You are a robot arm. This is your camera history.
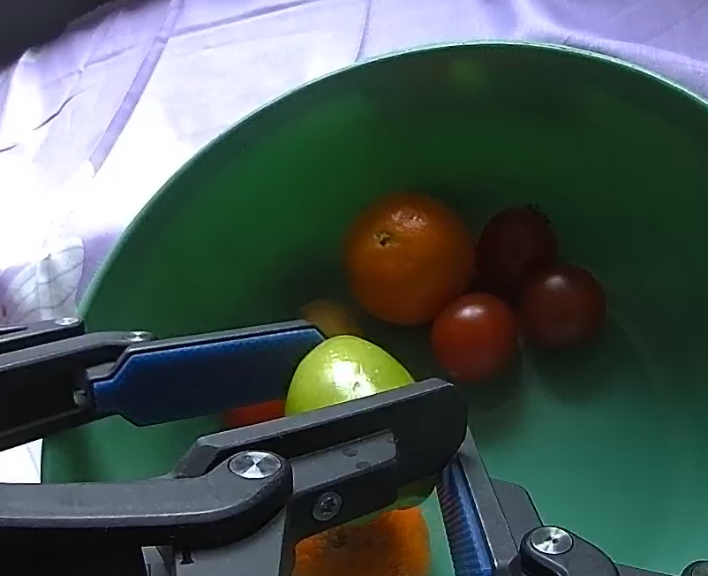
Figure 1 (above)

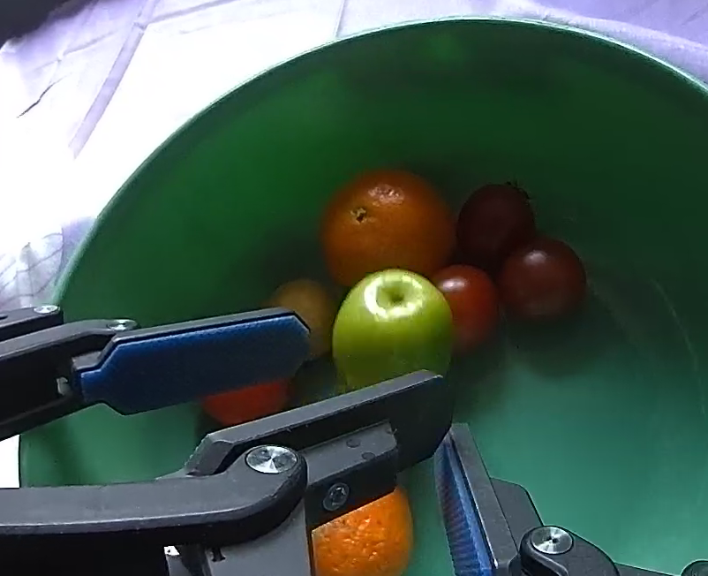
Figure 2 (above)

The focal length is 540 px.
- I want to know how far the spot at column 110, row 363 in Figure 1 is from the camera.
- 112mm
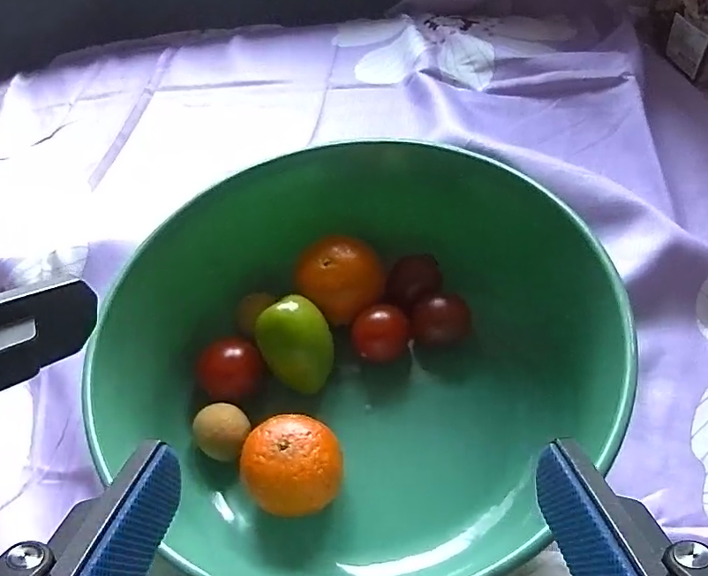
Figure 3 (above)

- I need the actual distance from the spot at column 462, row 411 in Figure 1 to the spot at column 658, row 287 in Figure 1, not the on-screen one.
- 93mm
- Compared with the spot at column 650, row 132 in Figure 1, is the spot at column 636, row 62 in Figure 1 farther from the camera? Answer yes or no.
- yes
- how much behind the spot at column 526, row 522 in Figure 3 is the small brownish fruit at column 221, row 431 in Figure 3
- 63mm
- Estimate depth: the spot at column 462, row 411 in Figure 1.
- 98mm
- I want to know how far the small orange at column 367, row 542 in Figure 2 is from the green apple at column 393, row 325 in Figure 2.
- 54mm
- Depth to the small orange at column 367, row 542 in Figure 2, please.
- 125mm
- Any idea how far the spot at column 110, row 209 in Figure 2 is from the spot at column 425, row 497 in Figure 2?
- 128mm
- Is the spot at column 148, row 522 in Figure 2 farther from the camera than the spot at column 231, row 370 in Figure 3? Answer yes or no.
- no
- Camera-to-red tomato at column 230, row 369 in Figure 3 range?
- 240mm
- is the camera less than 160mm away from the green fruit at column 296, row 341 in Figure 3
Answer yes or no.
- no
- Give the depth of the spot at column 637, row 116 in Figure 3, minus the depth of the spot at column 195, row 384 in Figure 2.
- 213mm
